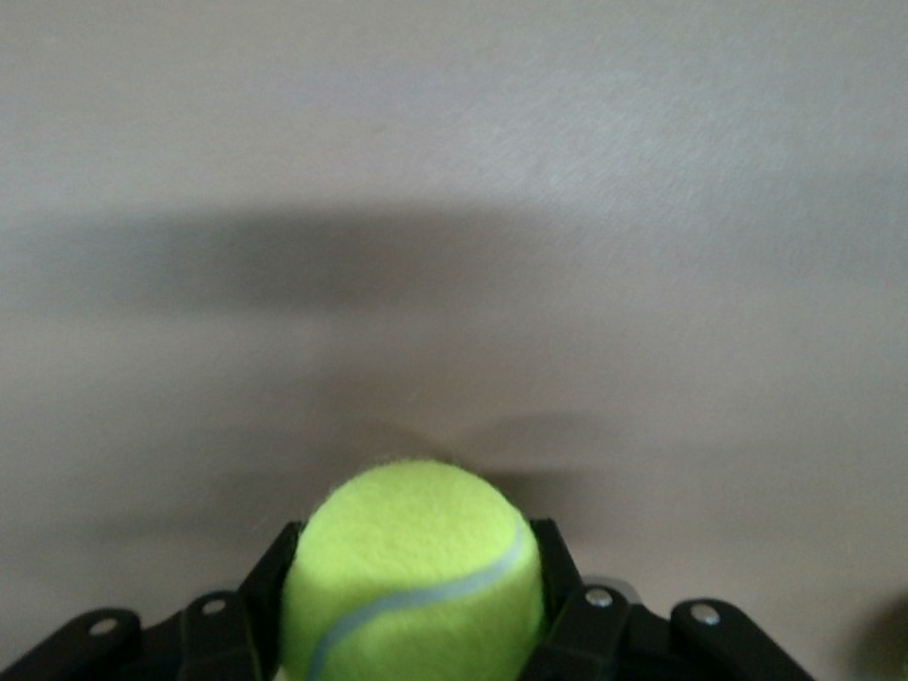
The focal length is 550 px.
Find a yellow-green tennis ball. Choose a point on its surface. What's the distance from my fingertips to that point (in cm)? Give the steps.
Where the fingertips would meet: pixel (421, 542), depth ≈ 16.4 cm
Yellow-green tennis ball: pixel (414, 582), depth ≈ 11.1 cm
Ahead = object depth - fingertip depth = 11.1 - 16.4 = -5.3 cm
Right of the fingertips ≈ 0.2 cm
Down from the fingertips ≈ -1.1 cm
Total distance = √(ahead² + right² + down²) = √((-5.3)² + 0.2² + (-1.1)²) = 5.4 cm
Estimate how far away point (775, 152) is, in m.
0.15
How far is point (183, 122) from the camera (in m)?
0.15
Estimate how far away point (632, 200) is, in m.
0.16
